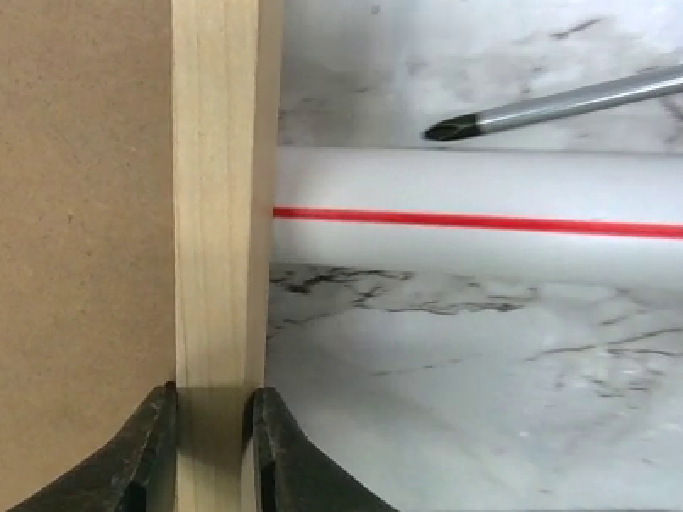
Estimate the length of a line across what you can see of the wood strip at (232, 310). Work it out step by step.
Physical size ~ 1.8 cm
Edges: (177, 310), (266, 310)
Apparent size = 266 - 177 = 89 px
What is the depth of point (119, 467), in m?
0.098
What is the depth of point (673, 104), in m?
0.129
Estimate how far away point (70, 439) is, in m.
0.171
